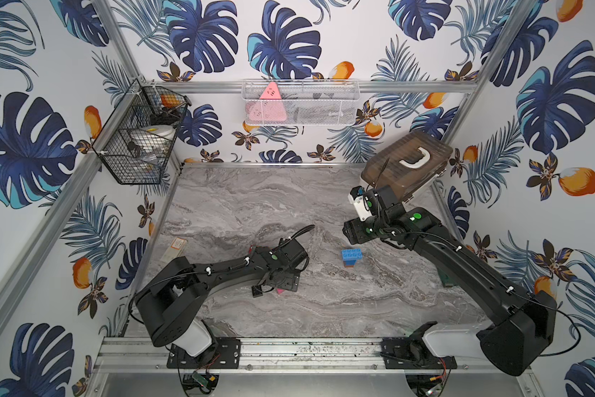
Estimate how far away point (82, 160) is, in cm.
69.6
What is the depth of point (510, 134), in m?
0.821
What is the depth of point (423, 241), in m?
0.517
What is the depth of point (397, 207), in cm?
60.3
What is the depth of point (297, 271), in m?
0.821
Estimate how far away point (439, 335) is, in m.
0.605
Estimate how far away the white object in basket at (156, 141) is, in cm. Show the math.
Endpoints: (137, 141), (174, 141)
Real size ≈ 11.0 cm
Size in pixels = 174 - 137 = 37 px
Focal length ≈ 270 px
Distance = focal length * real size / size in pixels = 270 * 11.0 / 37 = 80.3 cm
